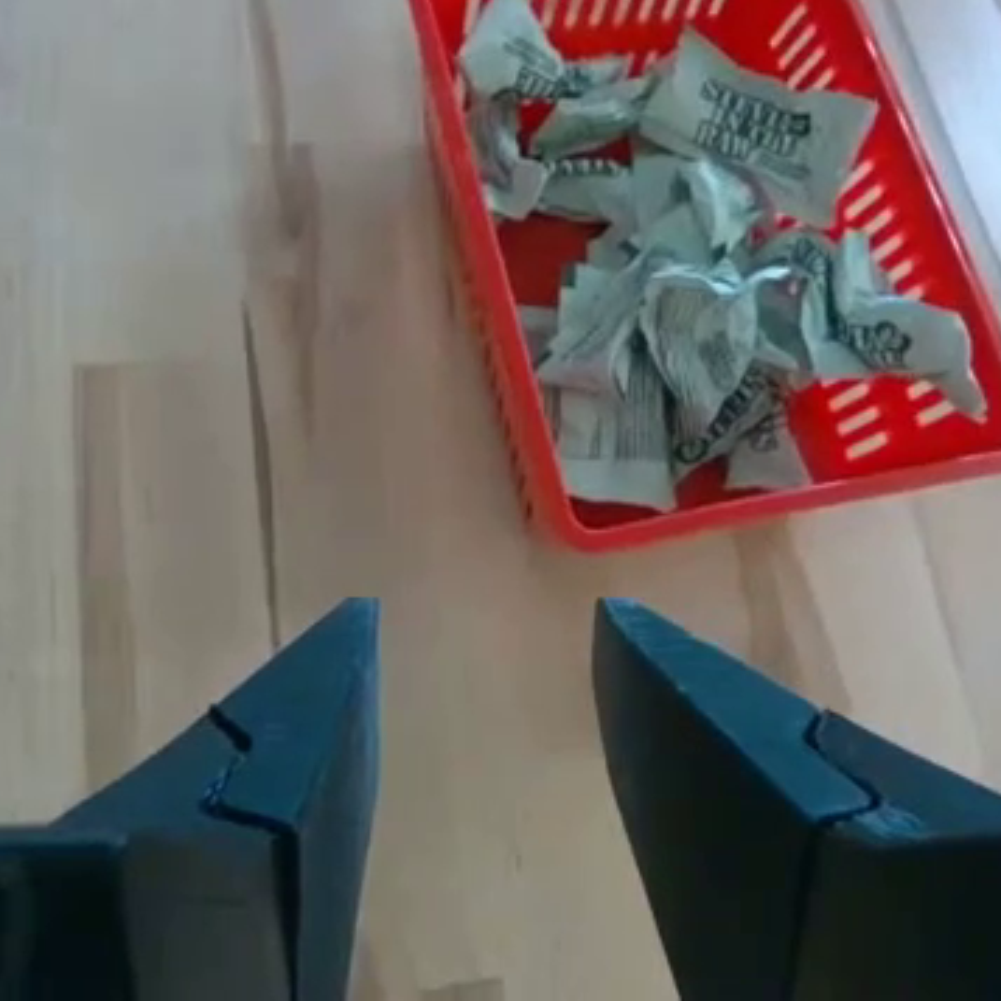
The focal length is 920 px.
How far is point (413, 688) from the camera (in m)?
0.218
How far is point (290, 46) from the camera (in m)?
0.267
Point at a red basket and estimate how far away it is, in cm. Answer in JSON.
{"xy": [884, 438], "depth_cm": 23.0}
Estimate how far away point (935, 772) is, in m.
0.064
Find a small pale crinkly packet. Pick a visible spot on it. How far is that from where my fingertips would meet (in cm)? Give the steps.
Where the fingertips would meet: at (509, 646), depth ≈ 10.9 cm
Small pale crinkly packet: at (722, 113), depth ≈ 23.8 cm
Ahead = object depth - fingertip depth = 23.8 - 10.9 = 12.9 cm
Right of the fingertips ≈ 6.8 cm
Down from the fingertips ≈ -11.7 cm
Distance = √(ahead² + right² + down²) = √(12.9² + 6.8² + (-11.7)²) = 18.7 cm
